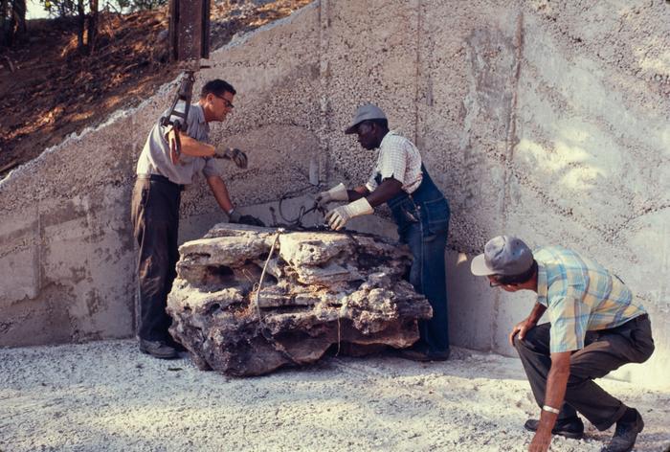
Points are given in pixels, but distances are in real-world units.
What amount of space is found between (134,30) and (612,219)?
15.3ft

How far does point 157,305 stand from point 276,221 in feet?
3.91

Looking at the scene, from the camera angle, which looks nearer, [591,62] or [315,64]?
[591,62]

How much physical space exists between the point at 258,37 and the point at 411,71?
117 cm

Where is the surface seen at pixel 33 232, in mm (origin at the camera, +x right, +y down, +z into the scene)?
(-2060, 43, 5688)

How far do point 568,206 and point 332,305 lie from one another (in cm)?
159

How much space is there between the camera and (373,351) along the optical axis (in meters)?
5.37

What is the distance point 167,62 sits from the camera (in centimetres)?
671

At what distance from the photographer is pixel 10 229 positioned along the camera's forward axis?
5.62m

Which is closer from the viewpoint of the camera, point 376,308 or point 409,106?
point 376,308

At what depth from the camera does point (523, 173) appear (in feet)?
17.7

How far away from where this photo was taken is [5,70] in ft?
23.7

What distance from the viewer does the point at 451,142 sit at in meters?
5.75

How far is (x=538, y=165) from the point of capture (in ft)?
17.5

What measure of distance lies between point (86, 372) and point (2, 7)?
151 inches

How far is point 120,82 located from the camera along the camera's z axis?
22.0ft

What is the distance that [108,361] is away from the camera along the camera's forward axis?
540 centimetres

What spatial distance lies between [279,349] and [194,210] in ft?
5.09

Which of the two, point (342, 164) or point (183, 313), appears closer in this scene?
point (183, 313)

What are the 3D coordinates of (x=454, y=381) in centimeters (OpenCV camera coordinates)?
(71, 93, 496)

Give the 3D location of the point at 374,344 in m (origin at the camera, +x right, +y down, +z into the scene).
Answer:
(0.25, 0.75, 5.26)
